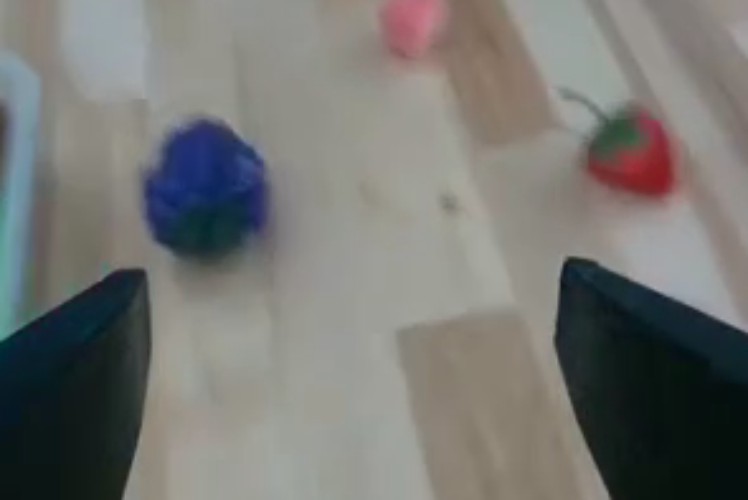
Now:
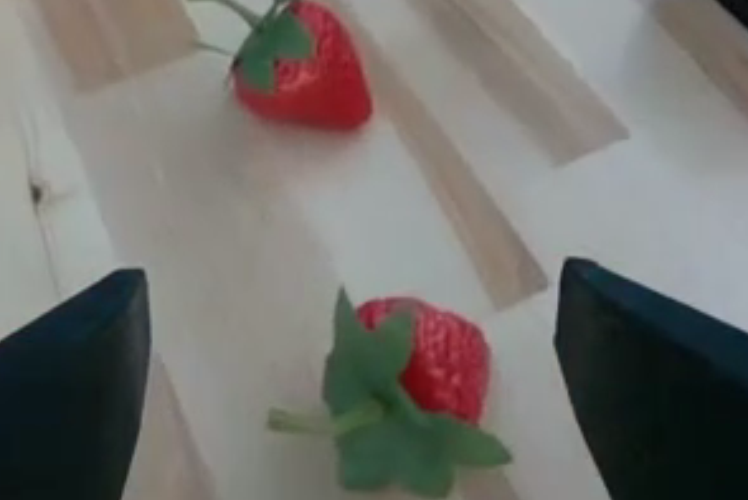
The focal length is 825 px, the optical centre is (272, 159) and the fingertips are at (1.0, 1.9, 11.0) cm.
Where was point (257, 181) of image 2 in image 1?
[591, 223]
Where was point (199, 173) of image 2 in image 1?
[553, 211]
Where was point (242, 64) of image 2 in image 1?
[593, 147]
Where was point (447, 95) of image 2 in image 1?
[733, 186]
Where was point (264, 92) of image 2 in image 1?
[603, 165]
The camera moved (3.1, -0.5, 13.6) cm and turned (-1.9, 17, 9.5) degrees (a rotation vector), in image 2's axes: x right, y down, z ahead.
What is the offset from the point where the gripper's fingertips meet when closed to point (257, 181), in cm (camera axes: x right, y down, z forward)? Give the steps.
In image 1: (591, 223)
Lens distortion: small
Without the rotation = (591, 223) rotated by (1.9, -17, -9.5) degrees = (336, 162)
Shift in x = 336 - 257 = 79 px
Pixels from centre = 336 - 272 = 64 px
Depth = (focal length * move right - pixels from centre * move ahead) / shift = (825 * 3.1 - 64 * 13.6) / 79 = (2557.5 - 870.4) / 79 = 1687.1 / 79 = 21.4 cm
Right of the camera = (x - centre x) * depth / focal length = (257 - 272) * 21.4 / 825 = -0.4 cm
Down from the camera = (y - centre y) * depth / focal length = (181 - 159) * 21.4 / 825 = 0.6 cm
From the fingertips = (right, down, depth) - fingertips = (-0.4, 0.6, 21.4) - (1.0, 1.9, 11.0) = (-1.4, -1.3, 10.4) cm
Would closing now pinch that exact spot? no
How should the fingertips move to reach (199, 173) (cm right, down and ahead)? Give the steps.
In image 1: (553, 211)
Lens distortion: small
Without the rotation = (553, 211) rotated by (1.9, -17, -9.5) degrees = (301, 157)
Shift in x = 301 - 199 = 102 px
Pixels from centre = 301 - 272 = 29 px
Depth = (focal length * move right - pixels from centre * move ahead) / shift = (825 * 3.1 - 29 * 13.6) / 102 = (2557.5 - 394.4) / 102 = 2163.1 / 102 = 21.2 cm
Right of the camera = (x - centre x) * depth / focal length = (199 - 272) * 21.2 / 825 = -1.9 cm
Down from the camera = (y - centre y) * depth / focal length = (173 - 159) * 21.2 / 825 = 0.4 cm
From the fingertips = (right, down, depth) - fingertips = (-1.9, 0.4, 21.2) - (1.0, 1.9, 11.0) = (-2.9, -1.5, 10.2) cm
Would closing now pinch that exact spot? no
